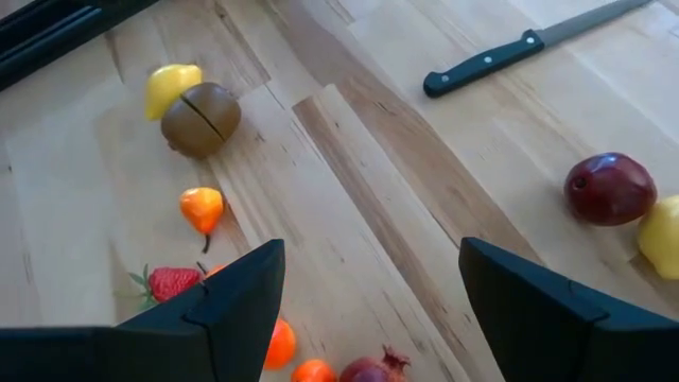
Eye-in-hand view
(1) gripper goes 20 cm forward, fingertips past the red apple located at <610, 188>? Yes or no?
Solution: Yes
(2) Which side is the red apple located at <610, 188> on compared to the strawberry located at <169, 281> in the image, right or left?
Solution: Right
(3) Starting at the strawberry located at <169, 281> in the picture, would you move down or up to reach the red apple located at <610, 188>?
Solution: Up
